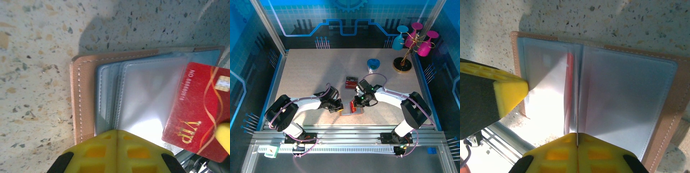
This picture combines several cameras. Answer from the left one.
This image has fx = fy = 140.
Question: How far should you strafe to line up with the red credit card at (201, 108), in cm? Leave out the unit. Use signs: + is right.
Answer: 6.6

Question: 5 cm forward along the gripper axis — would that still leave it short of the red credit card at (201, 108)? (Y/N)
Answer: N

